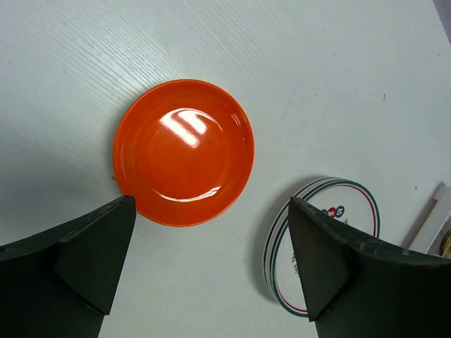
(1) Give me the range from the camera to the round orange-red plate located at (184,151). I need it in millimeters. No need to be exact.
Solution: 295 mm
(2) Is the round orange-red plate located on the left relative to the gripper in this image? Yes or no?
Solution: yes
